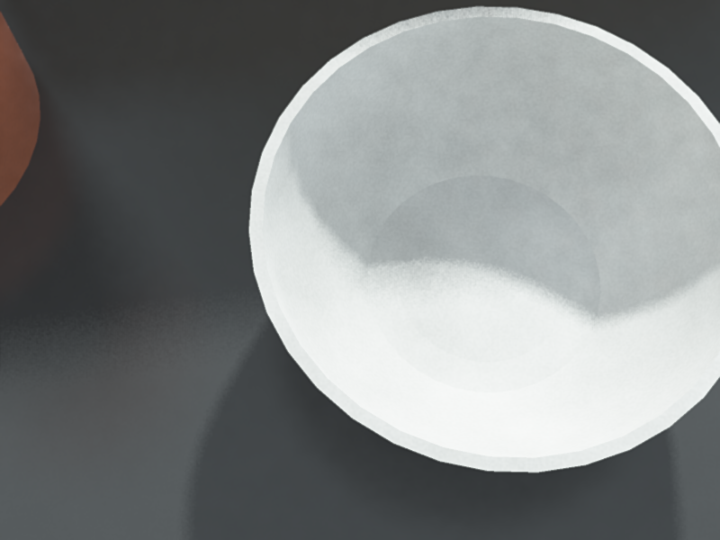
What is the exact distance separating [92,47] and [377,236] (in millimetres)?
106

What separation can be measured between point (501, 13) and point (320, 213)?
0.068 meters

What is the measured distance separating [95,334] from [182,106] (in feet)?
0.236

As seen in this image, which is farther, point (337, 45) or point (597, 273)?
point (337, 45)

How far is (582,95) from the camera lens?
0.855ft

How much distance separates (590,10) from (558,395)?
0.410ft

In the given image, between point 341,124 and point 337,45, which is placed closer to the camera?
point 341,124

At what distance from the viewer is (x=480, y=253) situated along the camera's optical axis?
0.268 metres

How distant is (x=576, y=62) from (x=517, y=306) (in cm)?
6.5

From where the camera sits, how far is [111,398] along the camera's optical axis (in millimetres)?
256

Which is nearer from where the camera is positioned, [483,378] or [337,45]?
[483,378]

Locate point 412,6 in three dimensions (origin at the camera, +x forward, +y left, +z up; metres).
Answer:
(0.303, -0.016, 0.080)

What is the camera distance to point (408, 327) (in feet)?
0.853

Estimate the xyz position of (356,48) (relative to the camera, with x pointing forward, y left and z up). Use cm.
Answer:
(24.6, 0.1, 5.5)

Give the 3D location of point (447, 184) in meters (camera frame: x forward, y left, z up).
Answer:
(0.275, -0.024, 0.023)

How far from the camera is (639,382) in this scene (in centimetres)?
23.7

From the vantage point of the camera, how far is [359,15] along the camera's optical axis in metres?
0.302

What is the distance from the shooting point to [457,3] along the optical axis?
30.4 cm

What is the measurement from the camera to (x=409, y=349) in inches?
10.13

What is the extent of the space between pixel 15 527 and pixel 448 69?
0.159m

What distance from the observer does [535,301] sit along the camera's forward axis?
26.3 cm
